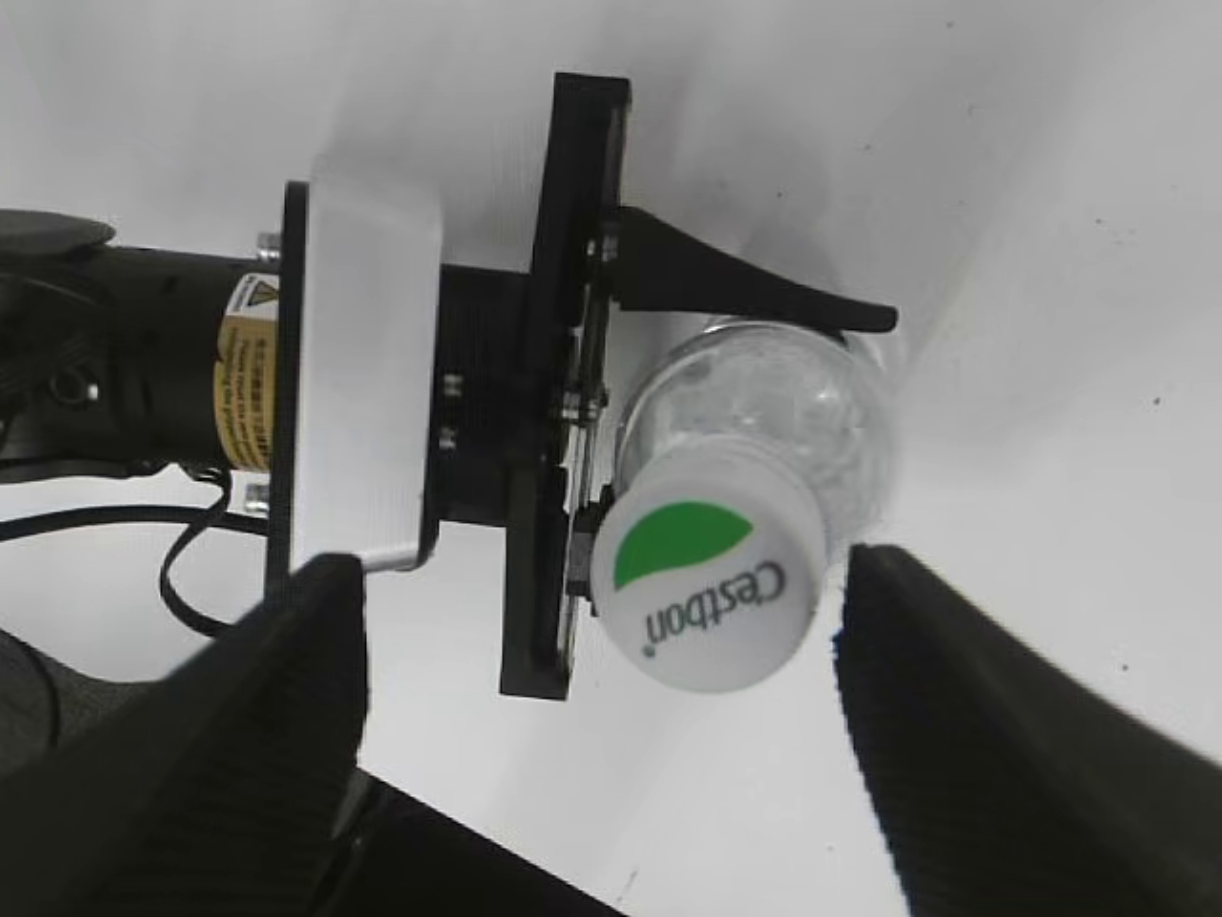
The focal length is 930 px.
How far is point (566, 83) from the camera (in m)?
0.214
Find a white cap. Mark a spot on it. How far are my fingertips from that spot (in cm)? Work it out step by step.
Where the fingertips would meet: pixel (606, 620), depth ≈ 12.1 cm
White cap: pixel (711, 553), depth ≈ 11.7 cm
Ahead = object depth − fingertip depth = 11.7 − 12.1 = -0.4 cm
Right of the fingertips ≈ 1.3 cm
Down from the fingertips ≈ -0.9 cm
Straight-line distance = √(ahead² + right² + down²) = √((-0.4)² + 1.3² + (-0.9)²) = 1.6 cm
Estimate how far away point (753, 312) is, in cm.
21.3
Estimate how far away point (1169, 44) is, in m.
0.245
